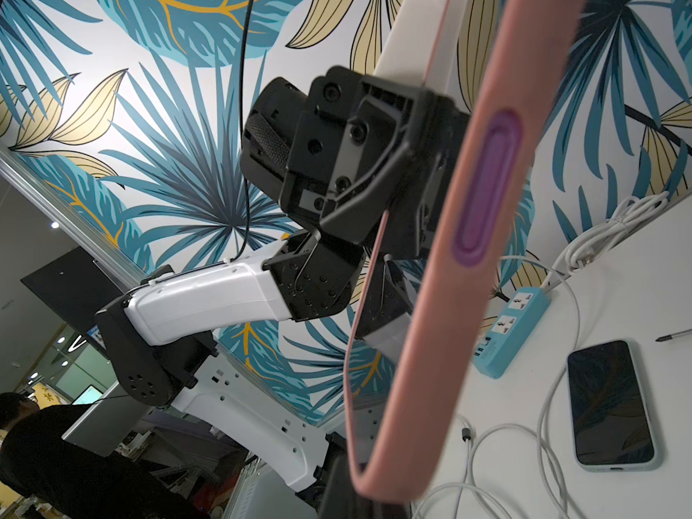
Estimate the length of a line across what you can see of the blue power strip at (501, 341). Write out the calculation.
True span ≈ 16.4 cm
Edges: (481, 372), (538, 288)
Span in the image = √((538 − 481)² + (372 − 288)²) = 102 px
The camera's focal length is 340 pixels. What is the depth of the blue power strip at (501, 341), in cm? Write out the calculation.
Distance = focal length × true span ÷ span in the image = 340 × 16.4 ÷ 102 = 54.7 cm
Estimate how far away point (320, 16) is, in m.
0.514
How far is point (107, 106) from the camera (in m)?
0.596
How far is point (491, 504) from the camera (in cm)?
40.3
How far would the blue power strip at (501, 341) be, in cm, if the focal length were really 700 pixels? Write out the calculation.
Distance = focal length × true span ÷ span in the image = 700 × 16.4 ÷ 102 = 112.5 cm
